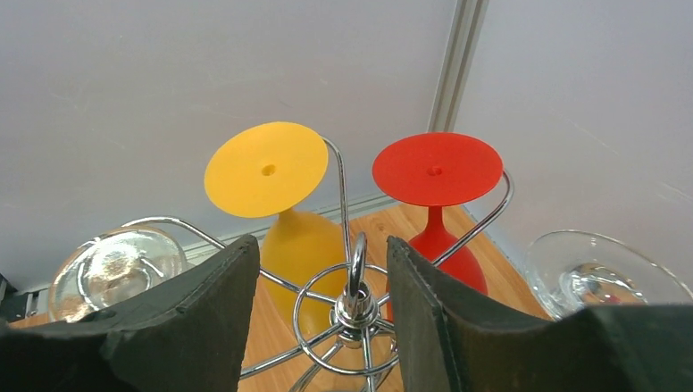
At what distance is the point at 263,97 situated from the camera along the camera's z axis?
0.526 m

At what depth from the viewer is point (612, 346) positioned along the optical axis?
3.3cm

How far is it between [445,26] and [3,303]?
2.451 feet

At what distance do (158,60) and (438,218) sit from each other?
381 mm

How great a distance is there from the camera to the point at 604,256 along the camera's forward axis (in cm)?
17.7

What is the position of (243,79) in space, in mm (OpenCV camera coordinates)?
(-135, -151, 497)

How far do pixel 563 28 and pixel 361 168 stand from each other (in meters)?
0.363

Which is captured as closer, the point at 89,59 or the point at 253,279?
the point at 253,279

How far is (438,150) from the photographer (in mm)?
241

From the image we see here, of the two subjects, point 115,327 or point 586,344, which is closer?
point 586,344

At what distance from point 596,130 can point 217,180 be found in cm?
41.6

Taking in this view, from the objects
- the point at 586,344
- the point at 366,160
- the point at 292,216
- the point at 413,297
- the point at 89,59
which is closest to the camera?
the point at 586,344

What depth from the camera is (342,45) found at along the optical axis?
0.519 m

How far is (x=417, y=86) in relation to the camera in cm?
61.5

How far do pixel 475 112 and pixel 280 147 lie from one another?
1.516 feet

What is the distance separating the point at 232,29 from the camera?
451mm

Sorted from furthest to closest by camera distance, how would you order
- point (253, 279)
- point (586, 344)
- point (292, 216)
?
1. point (292, 216)
2. point (253, 279)
3. point (586, 344)

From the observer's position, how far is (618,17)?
0.382 m

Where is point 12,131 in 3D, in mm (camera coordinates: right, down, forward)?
(-387, -74, 430)

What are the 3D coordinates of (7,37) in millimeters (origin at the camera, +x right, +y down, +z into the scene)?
(-339, -159, 372)

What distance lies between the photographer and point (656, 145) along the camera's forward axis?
14.90 inches

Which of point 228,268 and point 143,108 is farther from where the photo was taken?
point 143,108

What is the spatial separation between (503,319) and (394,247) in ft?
0.226
